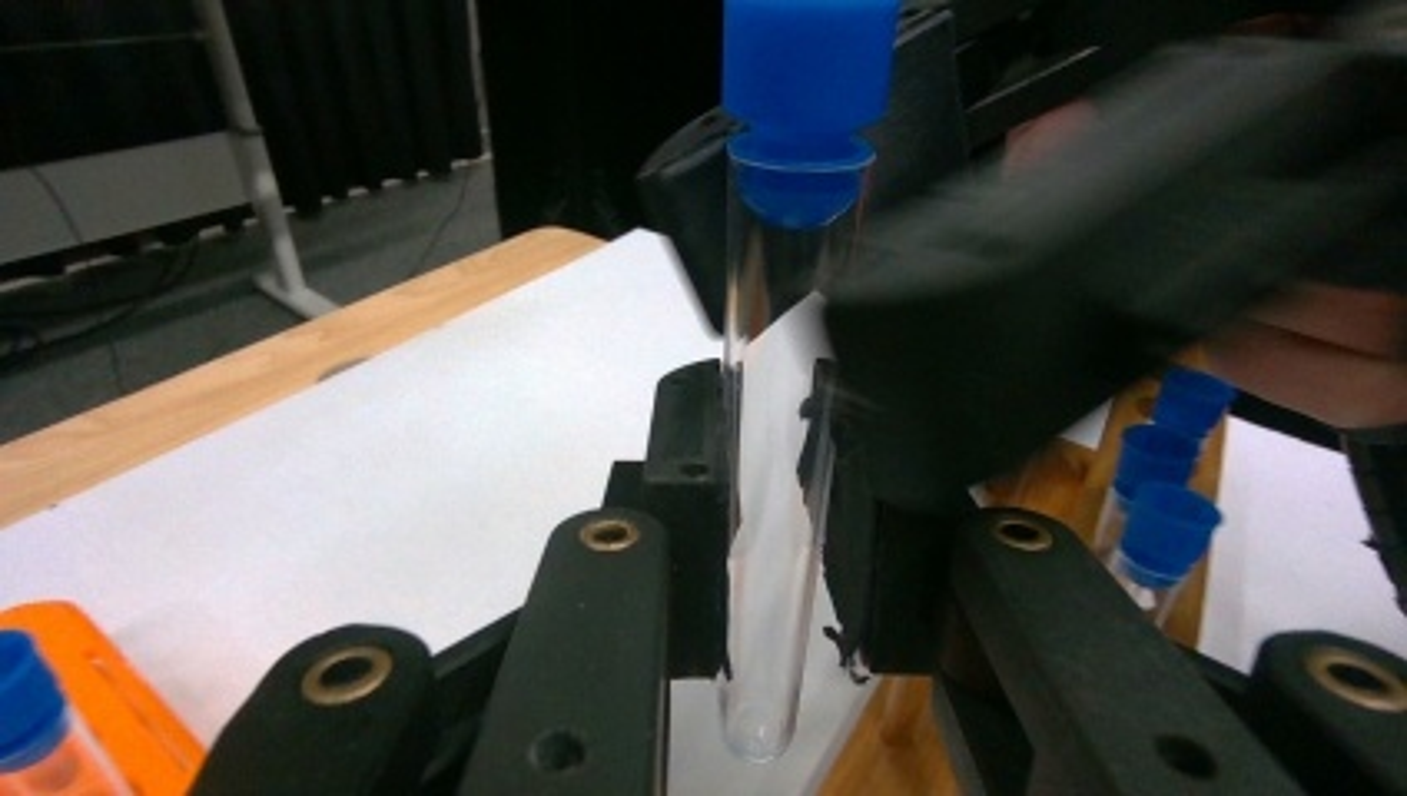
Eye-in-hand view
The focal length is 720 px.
If I put my fingers on the left side of the blue-capped tube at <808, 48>, from the camera's view, are they between the blue-capped tube and the blue cap at <1176, 519>?

No

If the hand sits mid-frame, which side of it, right or left, has less room to spare because of the blue cap at <1176, 519>?

Right

Would `dist(the blue cap at <1176, 519>) > dist(the blue-capped tube)` evaluate to true, with dist measured from the camera?

Yes

Which direction should the blue cap at <1176, 519> be pushed, away from the camera or toward the camera, so it ends up the same distance from the lens as the blue-capped tube?

Toward the camera

